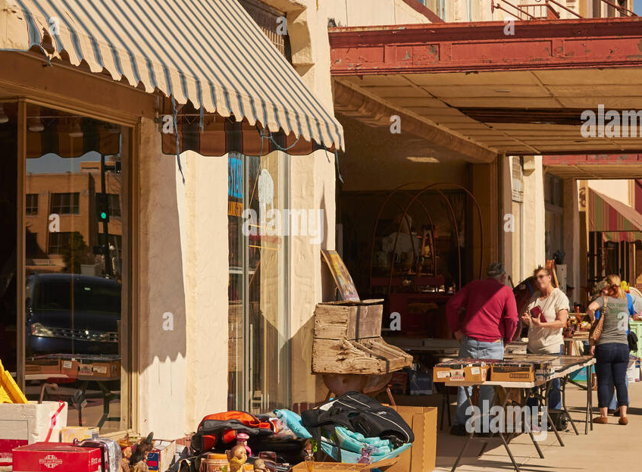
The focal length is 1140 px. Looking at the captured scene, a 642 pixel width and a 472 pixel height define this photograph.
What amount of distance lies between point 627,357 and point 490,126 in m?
4.64

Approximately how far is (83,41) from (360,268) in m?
16.5

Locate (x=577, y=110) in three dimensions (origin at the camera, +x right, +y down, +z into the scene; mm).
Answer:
(3334, -1637, 15062)

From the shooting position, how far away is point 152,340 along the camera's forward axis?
29.8 ft

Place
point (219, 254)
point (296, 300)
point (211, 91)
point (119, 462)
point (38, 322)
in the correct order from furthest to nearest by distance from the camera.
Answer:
point (296, 300) > point (219, 254) > point (38, 322) > point (211, 91) > point (119, 462)

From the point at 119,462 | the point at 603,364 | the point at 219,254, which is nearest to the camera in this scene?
the point at 119,462

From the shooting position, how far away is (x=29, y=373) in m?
8.02

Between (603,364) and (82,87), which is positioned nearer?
(82,87)

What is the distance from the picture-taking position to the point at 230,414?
672cm

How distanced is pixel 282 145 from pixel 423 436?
3086mm

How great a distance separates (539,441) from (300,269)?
3.31 meters

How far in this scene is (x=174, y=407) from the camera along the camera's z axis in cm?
943

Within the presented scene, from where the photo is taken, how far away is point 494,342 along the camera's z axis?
40.9 ft

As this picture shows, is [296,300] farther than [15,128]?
Yes

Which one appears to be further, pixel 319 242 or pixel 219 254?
pixel 319 242

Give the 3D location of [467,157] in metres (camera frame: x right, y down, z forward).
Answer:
(2.59, -1.38, 20.43)

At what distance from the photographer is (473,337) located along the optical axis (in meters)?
12.5

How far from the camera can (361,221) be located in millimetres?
21923

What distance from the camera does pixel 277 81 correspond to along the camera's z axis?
8456mm

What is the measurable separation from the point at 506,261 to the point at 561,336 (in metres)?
8.19

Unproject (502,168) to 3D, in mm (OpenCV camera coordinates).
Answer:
(3373, -1255, 21483)

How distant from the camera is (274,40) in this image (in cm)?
1188

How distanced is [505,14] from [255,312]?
13.1 metres
